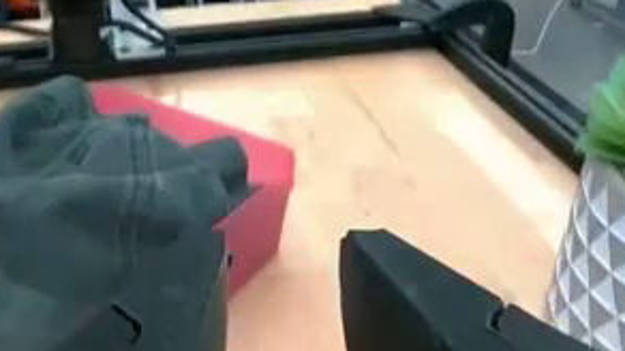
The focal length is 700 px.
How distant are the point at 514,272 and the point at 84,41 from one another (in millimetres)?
427

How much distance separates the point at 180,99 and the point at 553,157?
0.316 m

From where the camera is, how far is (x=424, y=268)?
0.296 ft

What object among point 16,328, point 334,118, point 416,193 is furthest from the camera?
point 334,118

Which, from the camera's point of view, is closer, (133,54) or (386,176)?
(386,176)

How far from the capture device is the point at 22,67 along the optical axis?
0.630 m

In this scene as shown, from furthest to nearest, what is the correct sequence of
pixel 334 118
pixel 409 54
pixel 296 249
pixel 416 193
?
pixel 409 54, pixel 334 118, pixel 416 193, pixel 296 249

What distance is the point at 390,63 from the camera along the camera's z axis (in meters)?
0.710

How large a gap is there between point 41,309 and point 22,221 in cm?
4.4

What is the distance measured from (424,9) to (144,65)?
0.315 metres

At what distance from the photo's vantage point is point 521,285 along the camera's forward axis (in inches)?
17.36

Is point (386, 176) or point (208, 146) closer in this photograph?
point (208, 146)

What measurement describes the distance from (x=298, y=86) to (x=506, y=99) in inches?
7.23

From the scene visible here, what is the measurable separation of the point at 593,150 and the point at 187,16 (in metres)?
0.550

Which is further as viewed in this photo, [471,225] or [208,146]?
[471,225]

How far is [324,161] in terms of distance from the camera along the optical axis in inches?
21.67

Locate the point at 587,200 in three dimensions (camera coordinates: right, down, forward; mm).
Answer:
(120, 10, 328)

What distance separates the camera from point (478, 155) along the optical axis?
1.858 feet

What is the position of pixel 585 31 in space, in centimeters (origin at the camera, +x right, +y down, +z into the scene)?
(109.9, -59.7, 297.5)

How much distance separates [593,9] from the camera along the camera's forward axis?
3.113 m

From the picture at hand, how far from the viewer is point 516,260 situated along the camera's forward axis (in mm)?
462

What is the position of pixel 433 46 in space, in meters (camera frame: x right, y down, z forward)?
(0.123, -0.136, 0.743)

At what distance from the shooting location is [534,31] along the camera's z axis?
295.7cm
